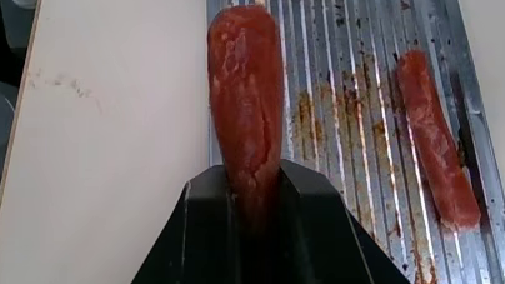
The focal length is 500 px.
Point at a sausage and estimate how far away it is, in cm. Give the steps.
Pixel: (455, 203)
Endpoints: (404, 55), (464, 228)
Size in pixels = √((464 - 404)² + (228 - 55)²) = 183 px
True size ≈ 9.2 cm
Distance from the camera = focal length × true size / size in pixels = 500 × 9.2 / 183 = 25.1 cm
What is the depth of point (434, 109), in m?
0.250
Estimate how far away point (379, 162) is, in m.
0.256
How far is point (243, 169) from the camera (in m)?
0.086
